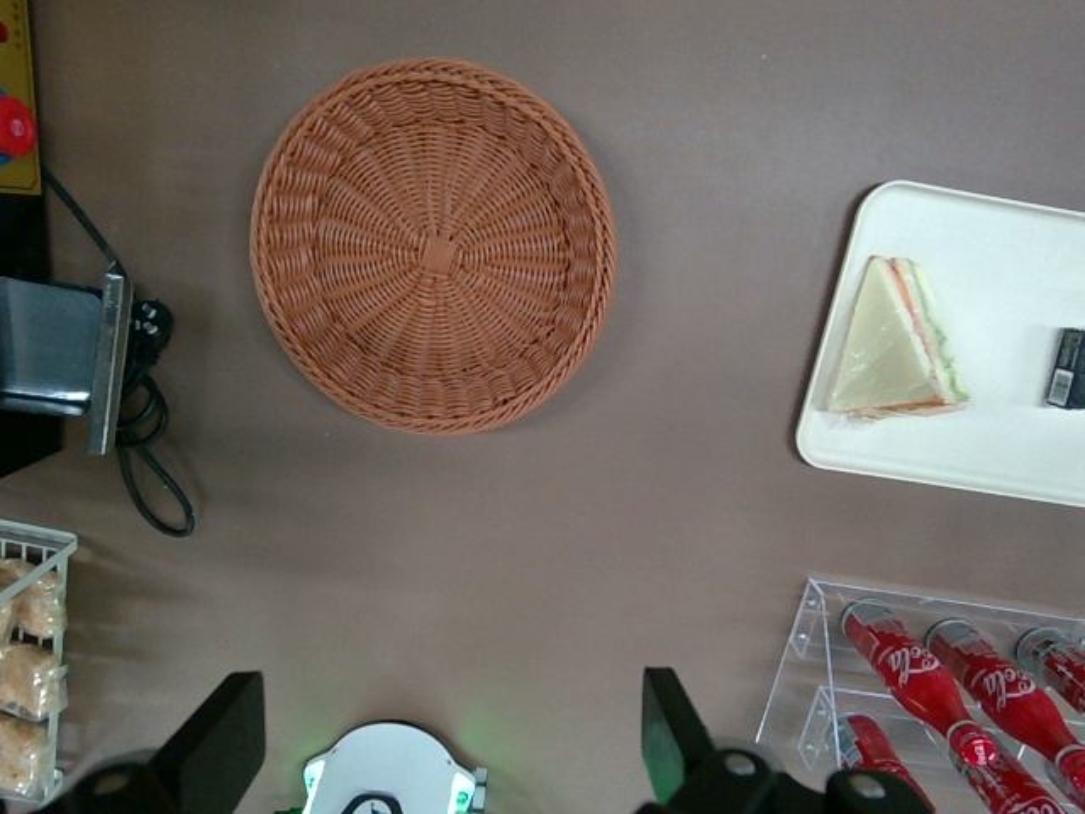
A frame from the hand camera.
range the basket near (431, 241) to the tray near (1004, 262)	0.511 m
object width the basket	0.288 m
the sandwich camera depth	0.546 m
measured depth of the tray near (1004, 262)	0.587 m
